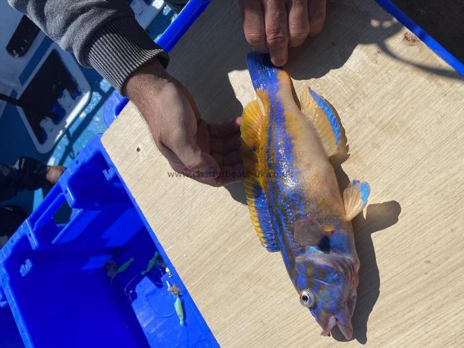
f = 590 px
### What's the distance to the point at <101, 189> from the camera position?
a: 80.4 cm
b: 174.1 cm
a

### Give the depth of the green lure near <179, 310> relative to the camera.
a: 56.7 cm
b: 37.4 cm
c: 24.7 cm
d: 85.9 cm
d

### How much is the distance from the point at <50, 73> to the green lure near <179, 310>?
a: 36.1 cm
b: 25.3 cm
c: 51.4 cm
c

### the depth at the point at <50, 73>?
a: 200.9 cm
b: 373.3 cm
c: 108.1 cm
d: 693.7 cm
c

### Find the distance between the point at <213, 198> and the camera.
a: 113.0 cm
b: 63.4 cm
c: 35.5 cm
d: 201.5 cm
b

### Determine whether the point at <227, 201> is located at a distance greater than 200 cm from the camera.
a: No
b: Yes
a

